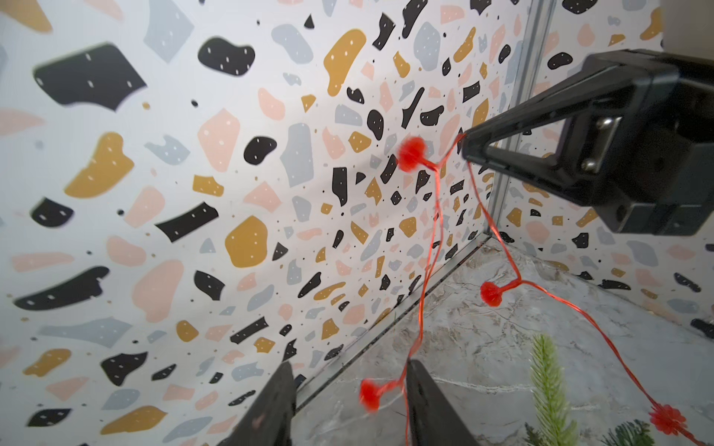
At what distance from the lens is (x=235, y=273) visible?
0.32 metres

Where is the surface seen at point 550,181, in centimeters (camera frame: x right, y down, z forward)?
(12.2, -2.9, 15.4)

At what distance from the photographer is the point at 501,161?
0.535 ft

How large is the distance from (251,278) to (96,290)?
0.478 feet

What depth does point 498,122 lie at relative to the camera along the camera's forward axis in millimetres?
153

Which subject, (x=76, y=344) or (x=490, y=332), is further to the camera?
(x=490, y=332)

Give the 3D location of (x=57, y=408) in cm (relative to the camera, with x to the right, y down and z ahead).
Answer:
(-29.9, 16.7, 25.3)

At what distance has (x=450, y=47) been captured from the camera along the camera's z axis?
0.39 meters

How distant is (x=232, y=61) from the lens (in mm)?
231

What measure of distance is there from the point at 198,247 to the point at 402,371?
417 mm

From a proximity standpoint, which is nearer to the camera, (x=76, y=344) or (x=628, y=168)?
(x=628, y=168)

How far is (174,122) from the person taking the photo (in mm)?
223

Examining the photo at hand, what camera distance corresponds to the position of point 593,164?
0.14m

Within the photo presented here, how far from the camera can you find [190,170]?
24.4cm

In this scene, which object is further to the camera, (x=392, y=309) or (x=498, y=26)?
(x=392, y=309)

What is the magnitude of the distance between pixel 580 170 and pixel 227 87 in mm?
282

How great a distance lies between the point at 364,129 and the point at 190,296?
298mm
